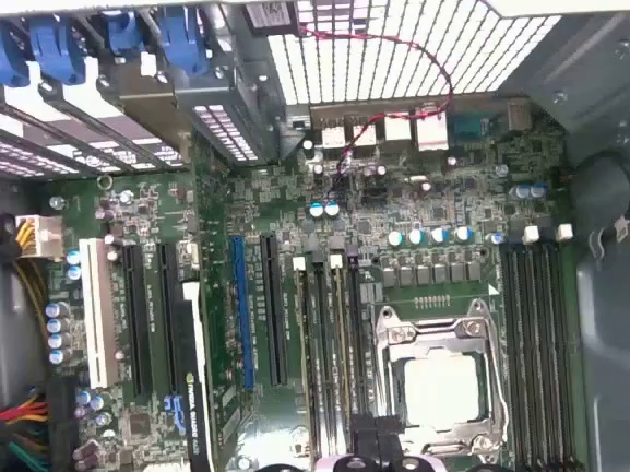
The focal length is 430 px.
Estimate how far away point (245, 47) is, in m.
0.15
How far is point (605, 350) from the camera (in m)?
0.25
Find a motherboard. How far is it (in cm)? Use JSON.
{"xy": [273, 303], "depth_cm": 25.9}
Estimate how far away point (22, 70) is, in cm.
13.2
